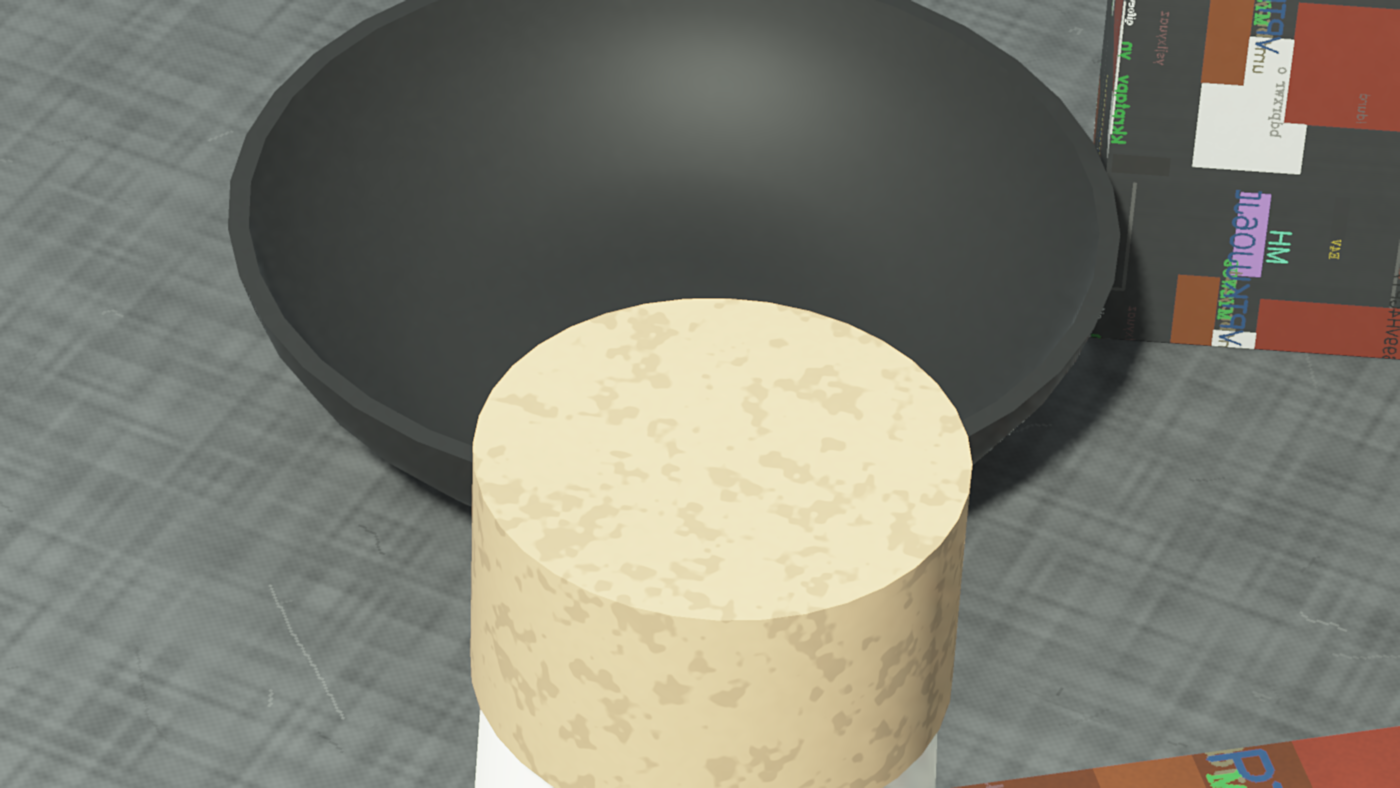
The vector from the bowl at (658, 187) to the spot at (1266, 172) has a length of 9.7 cm.
The bowl at (658, 187) lies at roughly 83.3 cm from the camera.
As far as I can tell, the spot at (698, 320) is 33.7 cm from the camera.
A straight line from the spot at (473, 213) to the spot at (1293, 263) would be 12.4 cm long.
The picture puts the spot at (891, 315) at a depth of 81.4 cm.
As far as I can tell, the spot at (1316, 679) is 76.1 cm from the camera.
As the crow flies, the spot at (1316, 679) to the spot at (698, 320) is 43.6 cm.
